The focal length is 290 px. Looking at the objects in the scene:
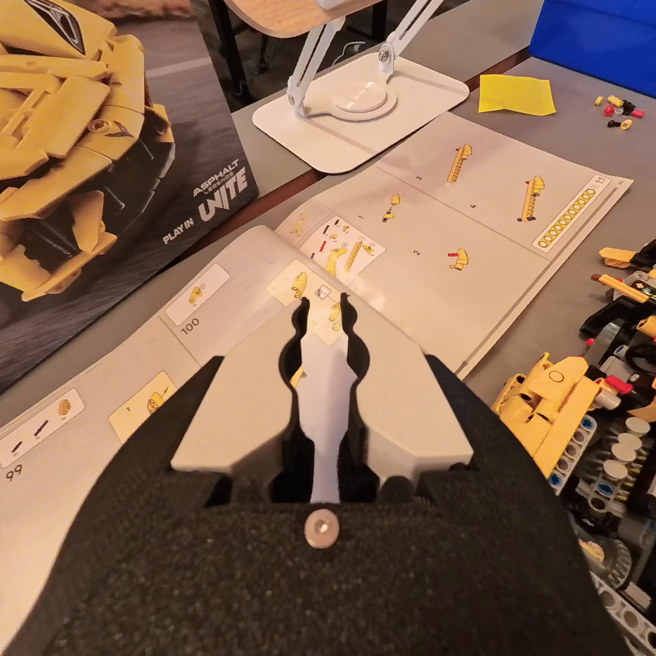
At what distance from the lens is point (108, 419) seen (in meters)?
0.19

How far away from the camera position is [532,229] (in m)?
0.24

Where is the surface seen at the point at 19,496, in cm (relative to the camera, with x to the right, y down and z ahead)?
(-18.6, 10.2, 17.7)

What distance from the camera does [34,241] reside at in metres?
0.17

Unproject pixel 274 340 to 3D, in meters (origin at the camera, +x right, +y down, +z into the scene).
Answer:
(-0.019, 0.004, 0.101)

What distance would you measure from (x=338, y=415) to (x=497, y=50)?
0.52 meters

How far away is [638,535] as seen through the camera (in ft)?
0.41

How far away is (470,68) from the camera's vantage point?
36.7 centimetres

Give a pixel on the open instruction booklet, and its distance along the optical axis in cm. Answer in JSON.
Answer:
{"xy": [451, 218], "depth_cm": 25.2}

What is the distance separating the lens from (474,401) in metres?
0.08

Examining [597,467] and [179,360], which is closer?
[597,467]

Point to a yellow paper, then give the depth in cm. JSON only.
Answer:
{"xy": [515, 92], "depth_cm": 33.4}

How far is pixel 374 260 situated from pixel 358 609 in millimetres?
210

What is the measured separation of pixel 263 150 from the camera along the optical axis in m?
0.32

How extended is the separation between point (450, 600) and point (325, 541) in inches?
0.83

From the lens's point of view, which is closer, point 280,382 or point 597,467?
point 280,382

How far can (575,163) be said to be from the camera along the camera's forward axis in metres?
0.28

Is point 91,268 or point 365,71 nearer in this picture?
point 91,268

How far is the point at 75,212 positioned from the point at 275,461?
8.35 inches
